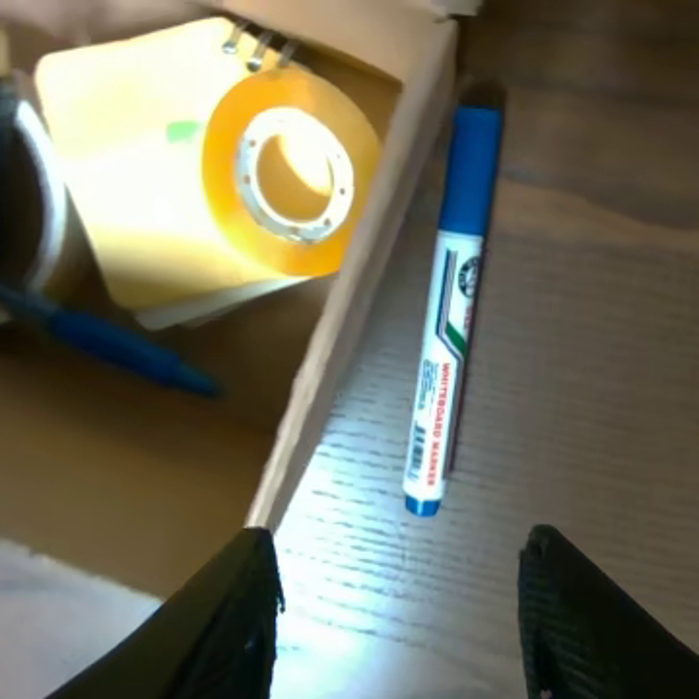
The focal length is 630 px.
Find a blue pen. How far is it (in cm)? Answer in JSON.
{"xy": [476, 119], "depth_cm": 19.3}
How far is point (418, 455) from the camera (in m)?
0.219
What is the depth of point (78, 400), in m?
0.208
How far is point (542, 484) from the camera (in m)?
0.232
